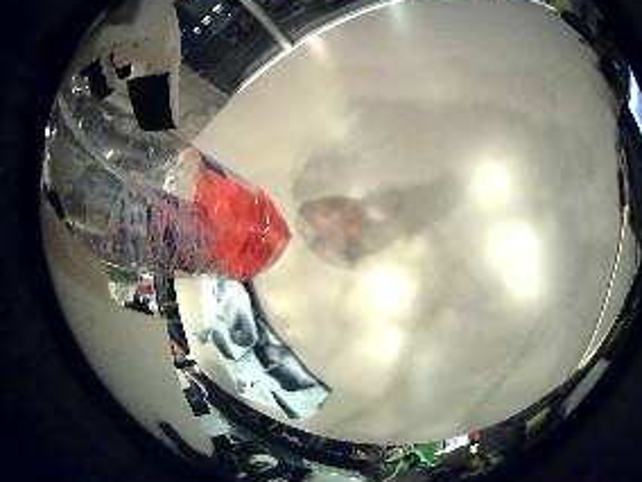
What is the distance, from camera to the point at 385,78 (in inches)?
7.23

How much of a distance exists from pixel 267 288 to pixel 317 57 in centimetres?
52.2

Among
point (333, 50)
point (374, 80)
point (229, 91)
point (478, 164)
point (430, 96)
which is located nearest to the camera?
point (478, 164)

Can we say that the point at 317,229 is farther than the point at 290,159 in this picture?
No

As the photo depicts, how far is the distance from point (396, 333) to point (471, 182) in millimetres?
192

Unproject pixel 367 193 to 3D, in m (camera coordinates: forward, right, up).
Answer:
(0.199, 0.057, 0.057)

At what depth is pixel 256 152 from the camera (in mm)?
323

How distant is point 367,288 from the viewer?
0.20 meters

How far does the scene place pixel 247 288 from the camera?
0.31m

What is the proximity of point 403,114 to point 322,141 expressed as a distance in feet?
0.43

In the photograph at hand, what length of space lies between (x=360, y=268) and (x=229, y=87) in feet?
9.02

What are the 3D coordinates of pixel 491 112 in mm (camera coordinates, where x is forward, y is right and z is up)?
(106, 220, 152)

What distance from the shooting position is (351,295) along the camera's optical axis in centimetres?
20.8

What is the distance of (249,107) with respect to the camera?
37.5 centimetres

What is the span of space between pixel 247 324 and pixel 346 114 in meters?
0.39

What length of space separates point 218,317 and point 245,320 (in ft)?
0.16

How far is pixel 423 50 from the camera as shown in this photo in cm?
14.1

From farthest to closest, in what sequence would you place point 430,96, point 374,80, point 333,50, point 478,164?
point 333,50 → point 374,80 → point 430,96 → point 478,164

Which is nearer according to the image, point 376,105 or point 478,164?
point 478,164

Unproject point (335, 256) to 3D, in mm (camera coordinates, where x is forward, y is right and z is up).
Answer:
(220, 18, -20)

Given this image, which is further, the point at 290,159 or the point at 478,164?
the point at 290,159

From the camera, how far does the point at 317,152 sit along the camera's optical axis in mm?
240

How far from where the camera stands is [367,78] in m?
0.20
